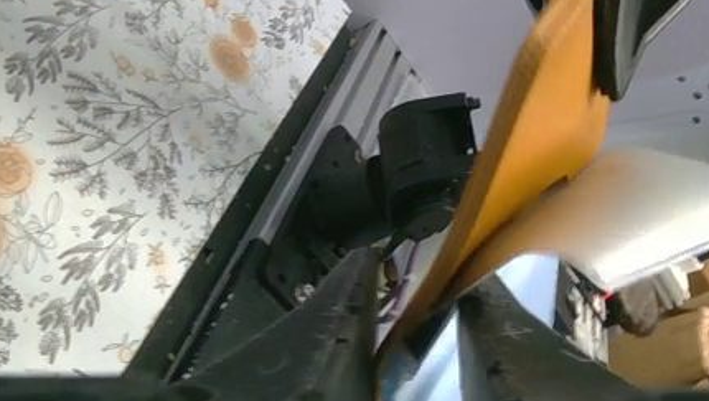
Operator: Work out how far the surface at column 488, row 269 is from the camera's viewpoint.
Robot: Around 12.2 cm.
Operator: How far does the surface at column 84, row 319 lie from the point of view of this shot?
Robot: Around 38.6 cm.
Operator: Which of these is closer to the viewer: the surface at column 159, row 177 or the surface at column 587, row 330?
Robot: The surface at column 159, row 177.
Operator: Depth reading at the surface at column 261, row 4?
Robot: Around 62.7 cm.
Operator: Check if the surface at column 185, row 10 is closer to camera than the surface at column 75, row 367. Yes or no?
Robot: No.
